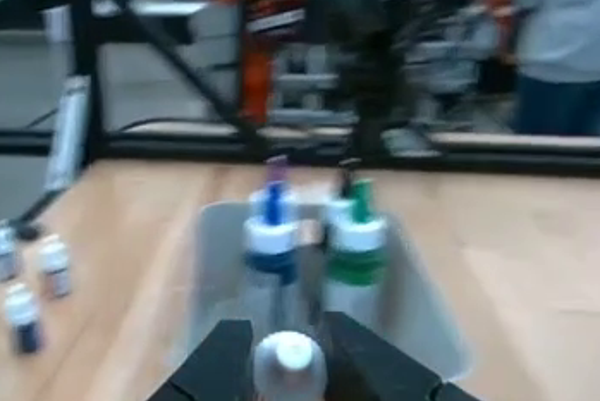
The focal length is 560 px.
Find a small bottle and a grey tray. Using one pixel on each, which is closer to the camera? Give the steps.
Small bottle: at (54, 252), depth ≈ 42.7 cm
Grey tray: at (418, 324), depth ≈ 30.7 cm
Compare the depths: 30.7 < 42.7
Closer to the camera: grey tray
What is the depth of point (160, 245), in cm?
51.8
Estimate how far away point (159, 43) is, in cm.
66.9
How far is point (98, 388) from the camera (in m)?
0.347
